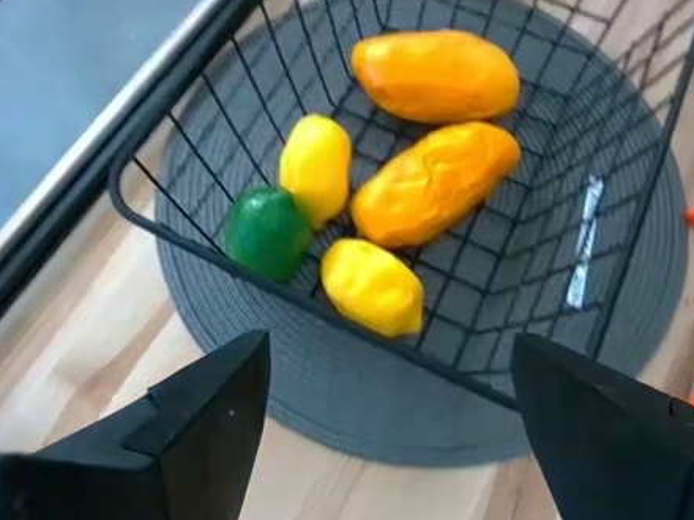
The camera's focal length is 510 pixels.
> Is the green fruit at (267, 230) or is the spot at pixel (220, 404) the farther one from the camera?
The green fruit at (267, 230), I'd say.
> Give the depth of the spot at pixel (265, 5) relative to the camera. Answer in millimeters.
Roughly 415 mm.
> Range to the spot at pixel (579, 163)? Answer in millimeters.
The camera is 361 mm from the spot at pixel (579, 163).
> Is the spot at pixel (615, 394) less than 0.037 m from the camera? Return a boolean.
false
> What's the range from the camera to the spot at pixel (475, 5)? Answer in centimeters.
40.8 cm from the camera.
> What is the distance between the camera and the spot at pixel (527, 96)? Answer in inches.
Looks like 15.0 in.
